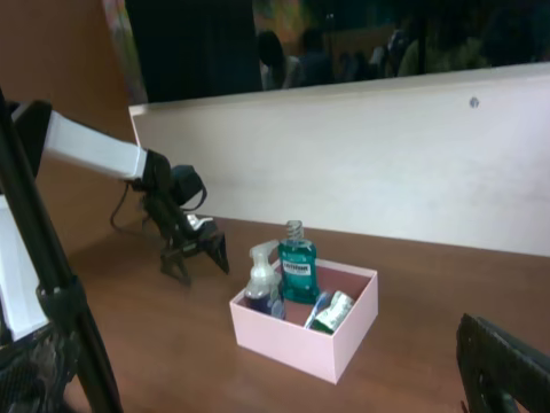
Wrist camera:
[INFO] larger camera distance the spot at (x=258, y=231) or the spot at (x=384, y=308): the spot at (x=258, y=231)
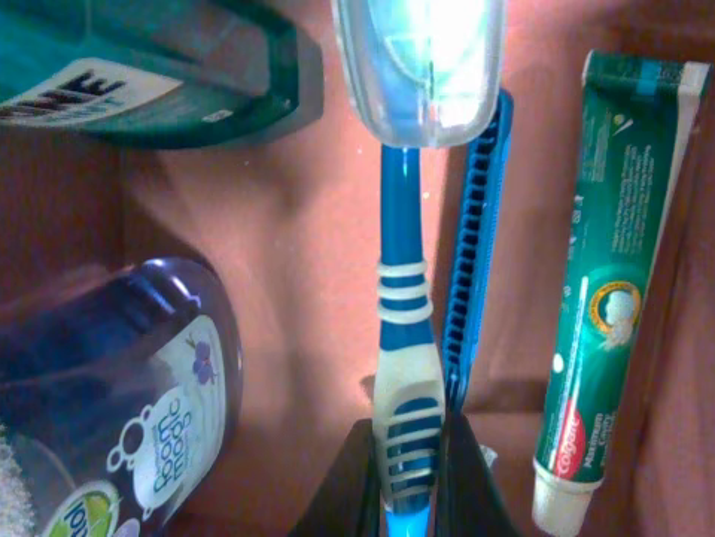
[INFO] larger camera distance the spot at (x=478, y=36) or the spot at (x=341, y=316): the spot at (x=341, y=316)
